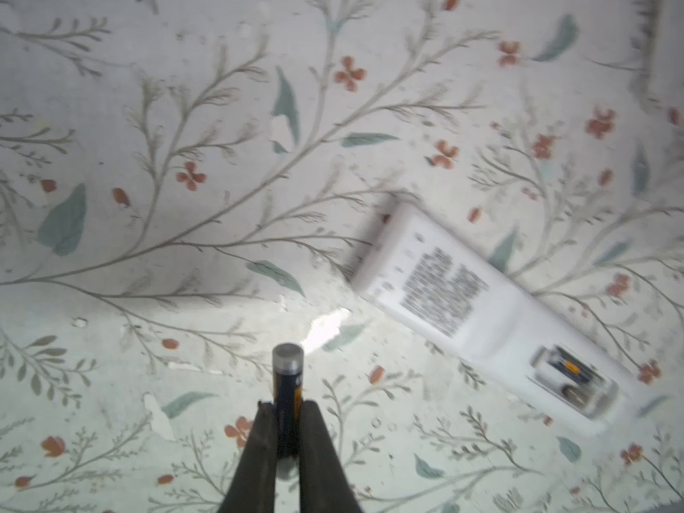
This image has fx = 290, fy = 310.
| the spot at <81, 59> range from camera (inches) | 4 |
| sensor-to-spot at <118, 407> distance (inches) | 5 |
| the spot at <81, 59> distance from the spot at <444, 31> (inches) | 6 |
| the spot at <4, 247> distance to camera (inches) | 4 |
| the spot at <534, 374> depth (inches) | 7 |
| range to the spot at <546, 329> (inches) | 7 |
| more distant of the spot at <266, 481> / the spot at <444, 31> | spot at <444, 31> |
